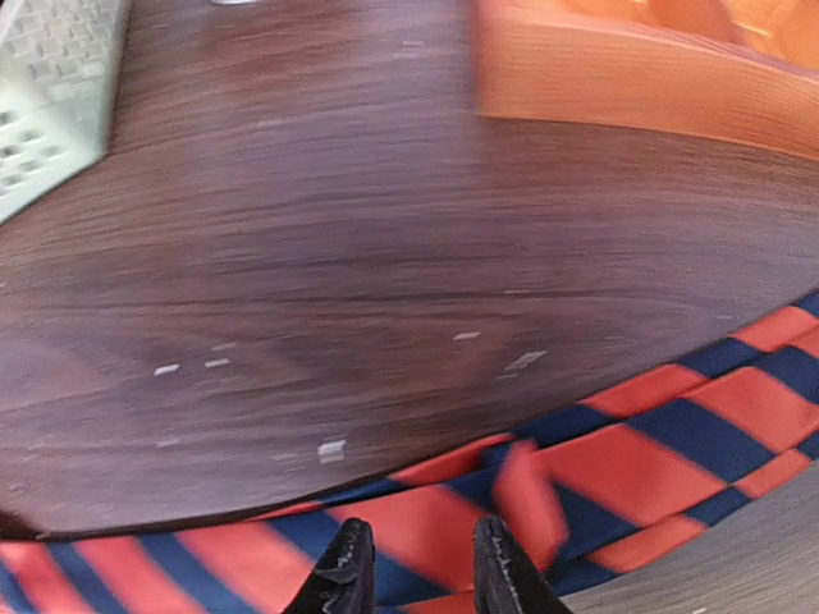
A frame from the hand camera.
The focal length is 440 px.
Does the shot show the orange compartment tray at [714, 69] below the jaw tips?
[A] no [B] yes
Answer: A
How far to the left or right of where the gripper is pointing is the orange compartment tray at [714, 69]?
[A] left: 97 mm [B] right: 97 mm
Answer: B
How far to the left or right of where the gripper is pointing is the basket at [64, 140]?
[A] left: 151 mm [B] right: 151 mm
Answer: A
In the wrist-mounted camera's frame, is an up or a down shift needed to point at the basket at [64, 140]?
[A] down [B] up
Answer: B
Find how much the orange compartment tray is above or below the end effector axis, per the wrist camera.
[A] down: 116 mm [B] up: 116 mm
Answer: B
